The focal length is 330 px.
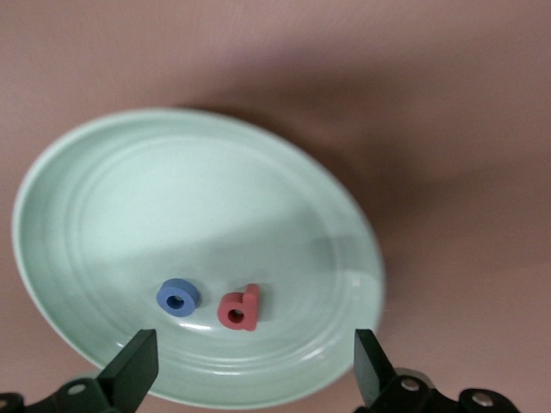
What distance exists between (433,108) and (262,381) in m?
0.191

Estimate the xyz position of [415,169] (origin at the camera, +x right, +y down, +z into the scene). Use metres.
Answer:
(0.068, -0.020, 0.164)

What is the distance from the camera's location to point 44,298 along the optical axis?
0.630 ft

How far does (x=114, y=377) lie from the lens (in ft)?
0.372

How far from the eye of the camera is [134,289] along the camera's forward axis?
20.9 cm

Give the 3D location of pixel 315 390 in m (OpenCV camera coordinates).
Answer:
(0.023, 0.110, 0.203)

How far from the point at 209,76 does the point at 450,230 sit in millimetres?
145

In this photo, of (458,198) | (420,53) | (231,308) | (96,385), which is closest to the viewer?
(96,385)

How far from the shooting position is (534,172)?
0.160 meters

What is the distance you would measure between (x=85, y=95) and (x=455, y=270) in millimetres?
216

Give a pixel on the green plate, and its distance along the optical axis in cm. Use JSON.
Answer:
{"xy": [103, 206], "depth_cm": 18.4}

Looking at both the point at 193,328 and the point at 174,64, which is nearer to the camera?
the point at 174,64

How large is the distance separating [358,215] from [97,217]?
14.3cm

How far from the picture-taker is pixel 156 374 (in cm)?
14.9

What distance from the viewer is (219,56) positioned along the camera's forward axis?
0.148 m

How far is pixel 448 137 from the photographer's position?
0.156 meters

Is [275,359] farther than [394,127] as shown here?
Yes

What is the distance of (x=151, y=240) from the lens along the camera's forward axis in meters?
0.192
